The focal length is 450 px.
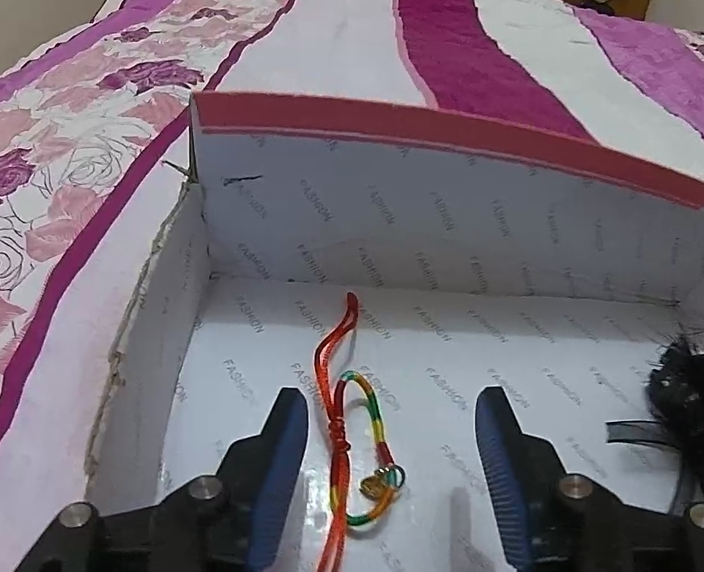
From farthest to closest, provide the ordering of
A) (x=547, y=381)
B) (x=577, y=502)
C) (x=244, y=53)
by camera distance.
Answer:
(x=244, y=53) → (x=547, y=381) → (x=577, y=502)

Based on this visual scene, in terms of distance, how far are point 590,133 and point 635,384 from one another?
1.083 ft

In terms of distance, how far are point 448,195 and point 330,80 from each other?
11.78 inches

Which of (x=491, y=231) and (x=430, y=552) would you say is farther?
(x=491, y=231)

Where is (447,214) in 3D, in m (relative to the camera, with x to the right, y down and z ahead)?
(0.039, -0.030, 0.181)

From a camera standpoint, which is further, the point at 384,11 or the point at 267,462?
the point at 384,11

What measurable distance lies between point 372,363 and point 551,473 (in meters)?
0.101

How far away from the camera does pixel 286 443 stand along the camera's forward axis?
3.89 inches

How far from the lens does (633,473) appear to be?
142mm

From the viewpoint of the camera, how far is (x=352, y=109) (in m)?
0.147

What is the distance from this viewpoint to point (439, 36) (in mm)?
659

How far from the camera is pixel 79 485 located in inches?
4.82

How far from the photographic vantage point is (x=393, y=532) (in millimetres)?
125

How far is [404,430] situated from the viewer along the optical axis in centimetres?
15.3

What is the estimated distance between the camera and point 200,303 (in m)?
0.184

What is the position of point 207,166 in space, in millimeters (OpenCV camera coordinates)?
(-55, -45, 159)

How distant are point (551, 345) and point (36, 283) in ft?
0.808

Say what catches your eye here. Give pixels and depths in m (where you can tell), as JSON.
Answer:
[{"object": "white box", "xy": [468, 206], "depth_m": 0.178}, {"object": "clip", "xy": [702, 411], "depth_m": 0.133}, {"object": "red cord bracelet", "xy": [340, 462]}]
